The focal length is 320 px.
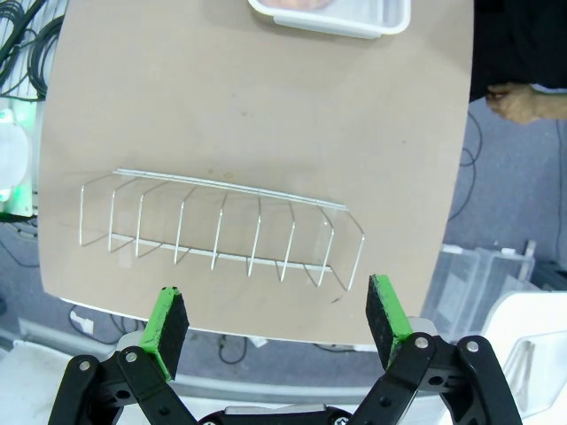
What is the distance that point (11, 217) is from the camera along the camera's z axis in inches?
19.61

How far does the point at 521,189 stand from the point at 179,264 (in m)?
1.721

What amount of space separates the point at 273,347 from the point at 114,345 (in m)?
0.819

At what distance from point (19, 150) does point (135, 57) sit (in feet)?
1.113

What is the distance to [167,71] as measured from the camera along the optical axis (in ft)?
1.168

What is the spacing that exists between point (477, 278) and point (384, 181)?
1.256 metres

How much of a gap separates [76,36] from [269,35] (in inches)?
10.76

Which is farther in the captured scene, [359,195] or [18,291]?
[18,291]

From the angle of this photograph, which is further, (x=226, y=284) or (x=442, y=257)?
(x=442, y=257)

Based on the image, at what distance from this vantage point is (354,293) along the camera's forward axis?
44.1 centimetres

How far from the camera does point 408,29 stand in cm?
36.6

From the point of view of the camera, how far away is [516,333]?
0.501 metres

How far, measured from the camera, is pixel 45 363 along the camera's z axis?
1190 millimetres

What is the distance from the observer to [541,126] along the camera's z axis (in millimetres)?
1302

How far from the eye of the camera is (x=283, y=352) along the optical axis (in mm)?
1494

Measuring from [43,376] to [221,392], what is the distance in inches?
36.21

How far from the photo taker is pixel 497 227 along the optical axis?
4.635 feet

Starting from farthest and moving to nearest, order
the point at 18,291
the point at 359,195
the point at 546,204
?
the point at 546,204 → the point at 18,291 → the point at 359,195

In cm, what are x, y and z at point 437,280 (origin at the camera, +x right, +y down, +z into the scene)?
(75.7, 30.5, 144.5)

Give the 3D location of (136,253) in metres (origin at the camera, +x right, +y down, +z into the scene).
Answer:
(-0.195, 0.047, 0.398)

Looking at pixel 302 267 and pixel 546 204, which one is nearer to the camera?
pixel 302 267

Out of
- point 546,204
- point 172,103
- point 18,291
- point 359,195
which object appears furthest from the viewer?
point 546,204

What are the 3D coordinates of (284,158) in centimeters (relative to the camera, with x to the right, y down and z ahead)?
(0.2, -7.4, 39.3)
